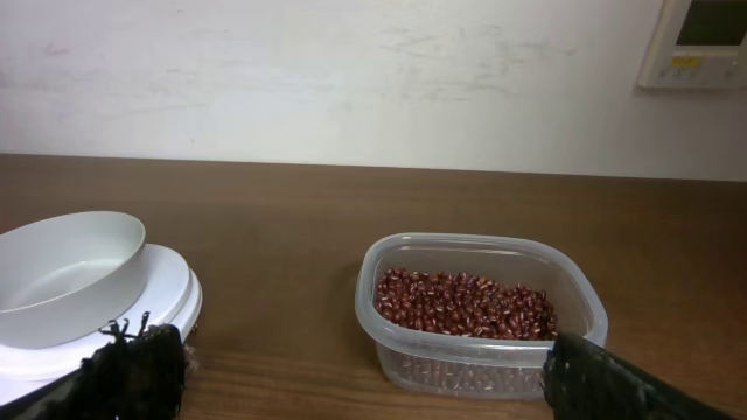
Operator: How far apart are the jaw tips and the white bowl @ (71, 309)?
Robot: 24.3 cm.
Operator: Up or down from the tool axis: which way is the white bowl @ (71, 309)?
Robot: Down.
